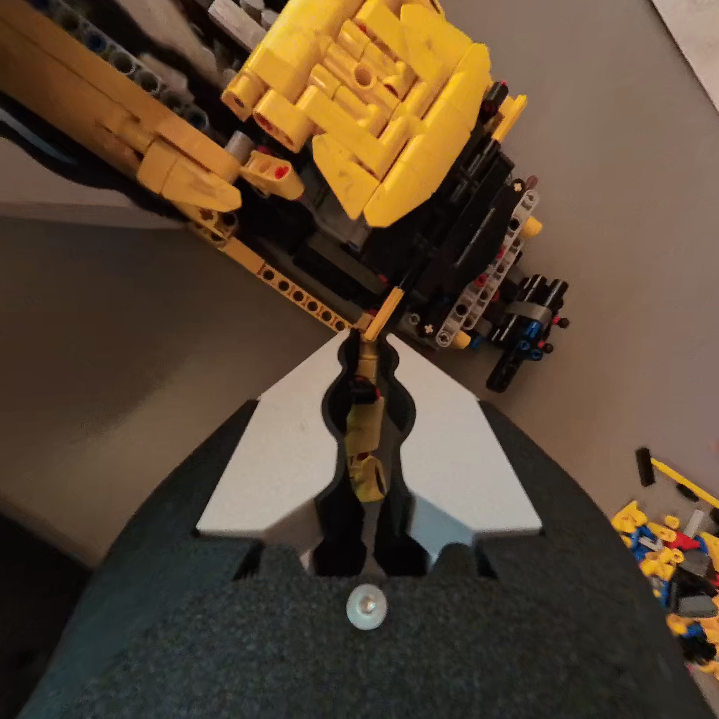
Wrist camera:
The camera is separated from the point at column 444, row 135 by 0.107 meters.
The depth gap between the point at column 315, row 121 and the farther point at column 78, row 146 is 0.026 meters.
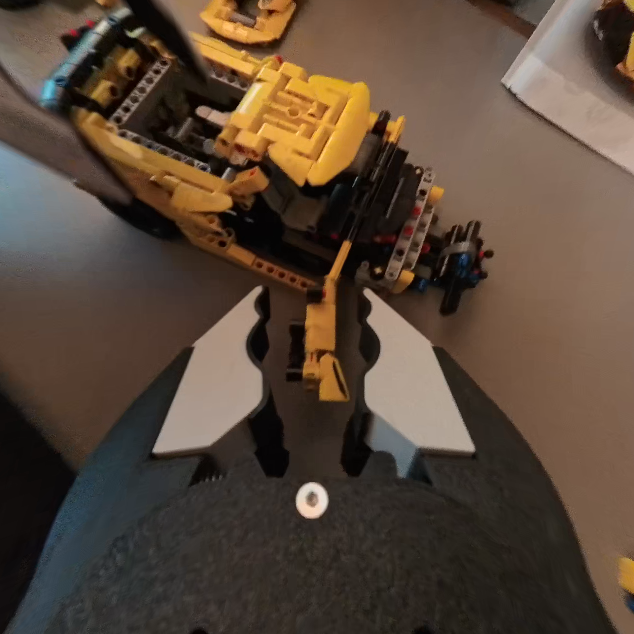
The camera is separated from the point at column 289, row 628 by 0.036 meters.
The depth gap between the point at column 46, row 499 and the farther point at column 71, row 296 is 0.040 meters.
